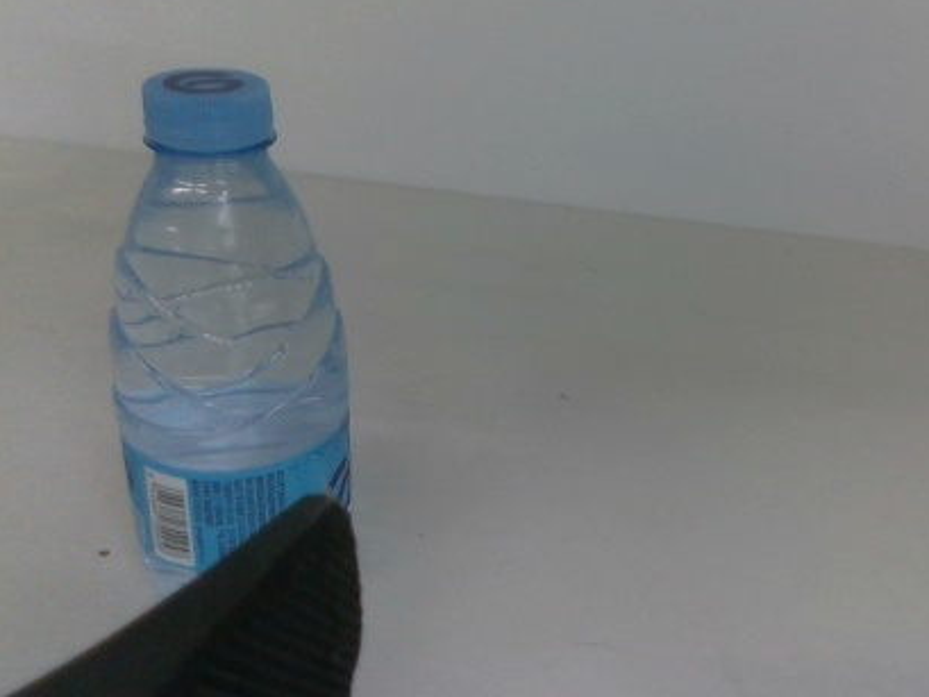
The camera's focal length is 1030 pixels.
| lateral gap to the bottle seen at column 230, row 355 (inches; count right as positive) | -4.4 |
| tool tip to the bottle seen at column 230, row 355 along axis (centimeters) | 15.5 |
